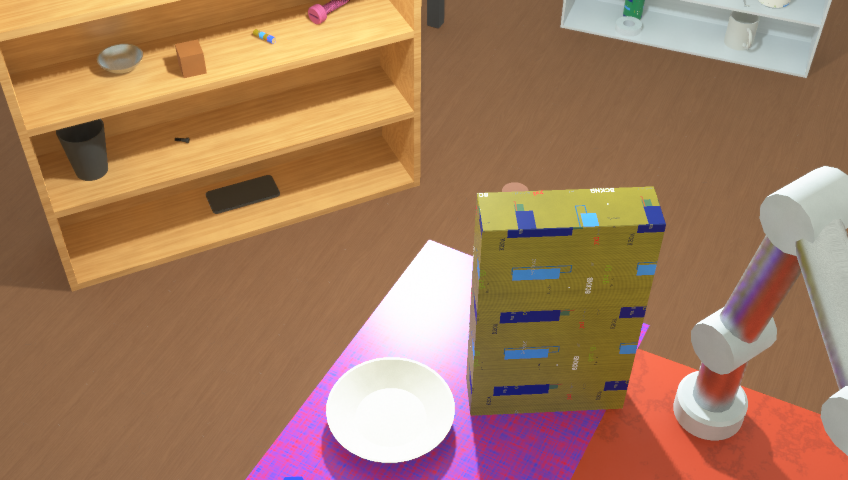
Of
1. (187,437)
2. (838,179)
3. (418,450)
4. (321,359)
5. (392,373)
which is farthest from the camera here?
(321,359)

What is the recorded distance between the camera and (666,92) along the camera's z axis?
270.0cm

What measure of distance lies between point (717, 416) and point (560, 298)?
258 mm

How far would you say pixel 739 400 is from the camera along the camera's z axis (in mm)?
1217

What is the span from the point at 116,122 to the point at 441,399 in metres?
1.243

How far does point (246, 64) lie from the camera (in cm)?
205.0

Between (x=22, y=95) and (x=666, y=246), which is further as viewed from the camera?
(x=666, y=246)

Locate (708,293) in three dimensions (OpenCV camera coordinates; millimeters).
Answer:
(598, 112, 2209)

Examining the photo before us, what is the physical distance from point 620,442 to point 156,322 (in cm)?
120.7

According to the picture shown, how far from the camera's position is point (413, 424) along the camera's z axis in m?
1.227

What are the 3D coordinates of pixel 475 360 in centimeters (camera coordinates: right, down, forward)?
(5.7, 13.4, 116.6)

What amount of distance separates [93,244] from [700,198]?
4.468ft

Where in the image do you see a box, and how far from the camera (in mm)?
(559,297), 1100 mm

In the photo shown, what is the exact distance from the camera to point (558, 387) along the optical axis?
1.211m

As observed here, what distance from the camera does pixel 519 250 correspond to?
1046 millimetres

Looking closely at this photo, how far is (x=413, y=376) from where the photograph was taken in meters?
1.264

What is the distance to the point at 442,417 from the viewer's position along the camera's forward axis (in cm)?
122.0

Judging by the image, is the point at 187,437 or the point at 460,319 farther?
the point at 187,437
